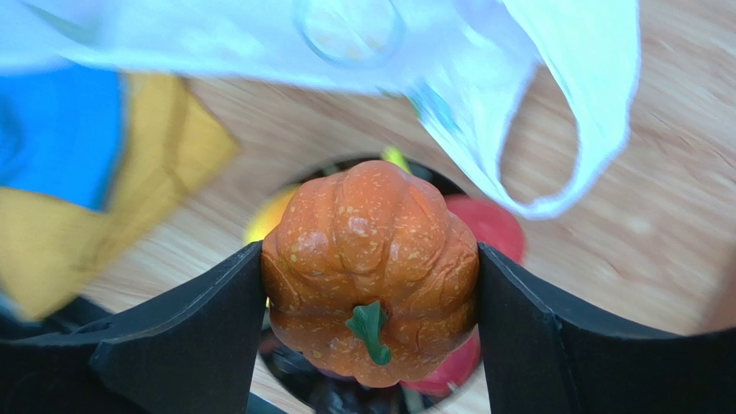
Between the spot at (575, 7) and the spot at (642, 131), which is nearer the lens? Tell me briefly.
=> The spot at (575, 7), by the look of it.
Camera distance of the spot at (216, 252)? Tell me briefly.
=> 0.367 m, roughly.
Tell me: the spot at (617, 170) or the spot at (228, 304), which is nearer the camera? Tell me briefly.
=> It's the spot at (228, 304).
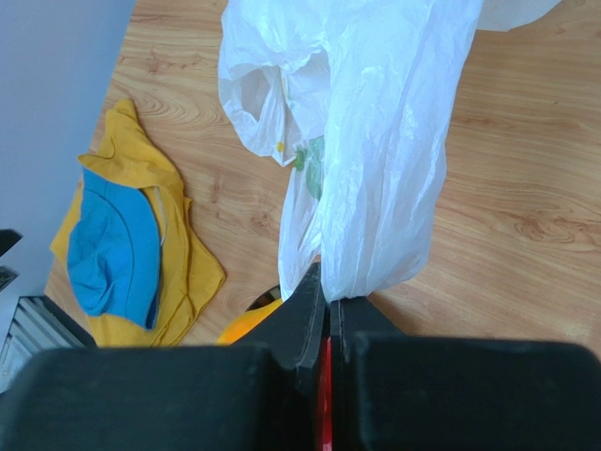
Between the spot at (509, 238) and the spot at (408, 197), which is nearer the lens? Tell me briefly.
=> The spot at (408, 197), by the look of it.
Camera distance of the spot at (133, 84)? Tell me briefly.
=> 0.670 m, roughly.
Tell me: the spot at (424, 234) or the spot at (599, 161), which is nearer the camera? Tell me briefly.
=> It's the spot at (424, 234).
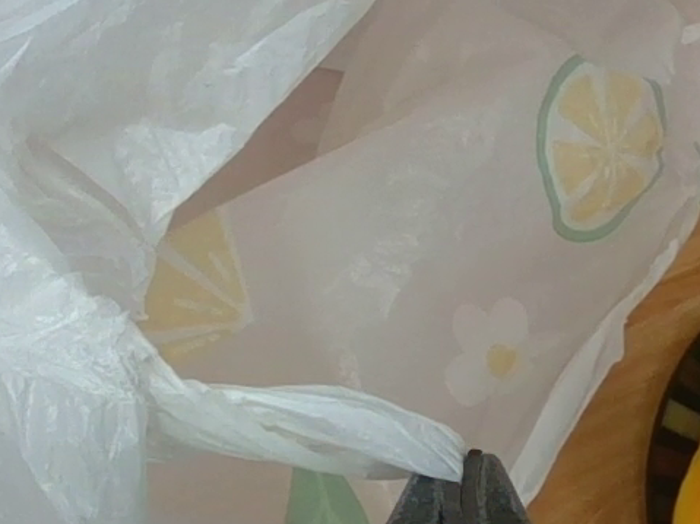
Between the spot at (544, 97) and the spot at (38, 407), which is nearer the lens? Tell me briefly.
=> The spot at (38, 407), by the look of it.
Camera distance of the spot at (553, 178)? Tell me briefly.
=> 0.289 m, roughly.
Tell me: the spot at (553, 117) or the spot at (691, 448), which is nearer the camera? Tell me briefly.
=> It's the spot at (553, 117).
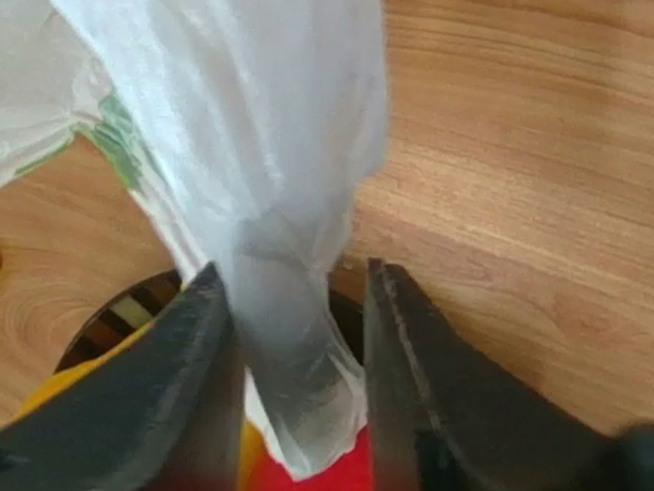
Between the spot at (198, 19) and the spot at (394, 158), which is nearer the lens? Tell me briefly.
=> The spot at (198, 19), by the look of it.
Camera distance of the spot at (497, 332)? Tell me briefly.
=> 0.321 m, roughly.
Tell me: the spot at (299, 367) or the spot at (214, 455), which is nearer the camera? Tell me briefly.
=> It's the spot at (214, 455).
